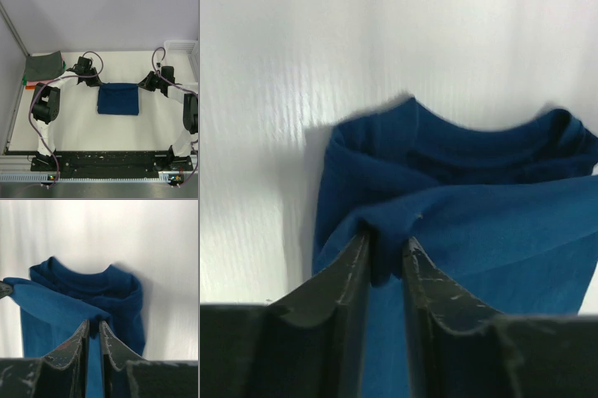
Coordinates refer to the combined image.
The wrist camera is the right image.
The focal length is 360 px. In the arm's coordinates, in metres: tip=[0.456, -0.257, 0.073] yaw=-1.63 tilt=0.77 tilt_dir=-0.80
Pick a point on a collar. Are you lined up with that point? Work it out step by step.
Collar: at (473, 137)
Where the gripper would land if it went straight down: (338, 215)
Gap right in the picture ≈ 0.099 m
Gap up in the picture ≈ 0.031 m
Picture right, in the arm's axes = (cos(yaw), sin(yaw)) = (cos(-1.63), sin(-1.63)) = (-0.059, -0.998)
Picture up, in the arm's axes = (-sin(yaw), cos(yaw)) = (0.998, -0.059)
Move = gap right × picture right + gap up × picture up = 0.099 × (-0.059, -0.998) + 0.031 × (0.998, -0.059) = (0.025, -0.101) m
Goal = tip + move = (0.456, -0.257) + (0.025, -0.101) = (0.481, -0.358) m
Length of the move = √(0.025² + (-0.101)²) = 0.104 m
Lined up (within 0.02 m)? 0.104 ≥ 0.02, so no
